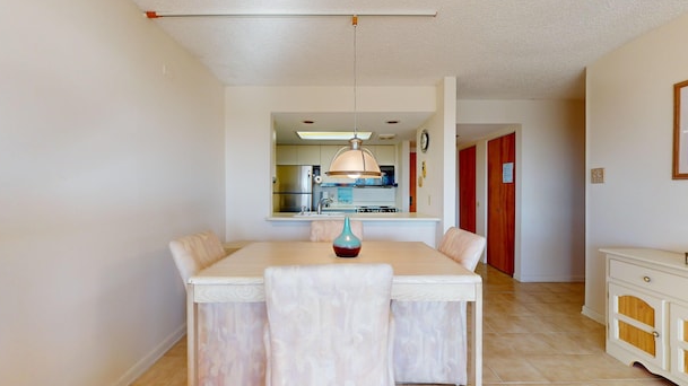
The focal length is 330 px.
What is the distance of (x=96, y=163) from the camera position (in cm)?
172

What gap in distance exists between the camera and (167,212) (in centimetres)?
241

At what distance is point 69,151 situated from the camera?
5.14 feet

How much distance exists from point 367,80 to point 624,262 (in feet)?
8.62

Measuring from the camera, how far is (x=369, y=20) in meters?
2.23

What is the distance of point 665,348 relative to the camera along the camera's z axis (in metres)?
1.94

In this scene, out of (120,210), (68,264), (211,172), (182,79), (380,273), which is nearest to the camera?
(380,273)

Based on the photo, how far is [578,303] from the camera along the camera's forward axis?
11.4ft

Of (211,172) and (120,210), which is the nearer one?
(120,210)

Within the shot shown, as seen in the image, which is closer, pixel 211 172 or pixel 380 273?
pixel 380 273

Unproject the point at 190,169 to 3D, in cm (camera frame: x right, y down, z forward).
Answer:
(-129, -20, 280)

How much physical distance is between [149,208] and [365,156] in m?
1.45

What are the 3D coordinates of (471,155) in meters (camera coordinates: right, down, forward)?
(2.21, -0.65, 5.74)

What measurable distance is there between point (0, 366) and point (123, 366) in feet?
2.58

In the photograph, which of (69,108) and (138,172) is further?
(138,172)

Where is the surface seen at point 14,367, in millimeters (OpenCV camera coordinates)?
(-1288, 681, 1303)

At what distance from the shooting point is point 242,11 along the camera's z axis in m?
2.10

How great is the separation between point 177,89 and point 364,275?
2233 mm

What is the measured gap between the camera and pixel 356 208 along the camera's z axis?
6415mm

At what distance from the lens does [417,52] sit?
275 centimetres

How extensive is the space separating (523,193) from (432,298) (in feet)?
10.9

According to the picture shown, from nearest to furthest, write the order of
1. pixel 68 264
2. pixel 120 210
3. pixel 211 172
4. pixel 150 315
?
pixel 68 264
pixel 120 210
pixel 150 315
pixel 211 172

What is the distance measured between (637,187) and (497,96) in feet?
6.34
